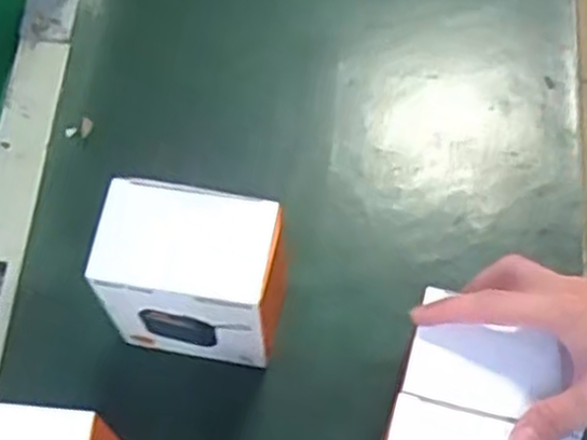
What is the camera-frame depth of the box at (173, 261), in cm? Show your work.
Edges: (88, 254), (284, 290)
Real span across the line of sight ≈ 12.3 cm
Span in pixels = √((284 - 88)² + (290 - 254)²) = 199 px
Focal length ≈ 820 px
Depth = focal length · real span / span in pixels = 820 · 12.3 / 199 = 50.7 cm
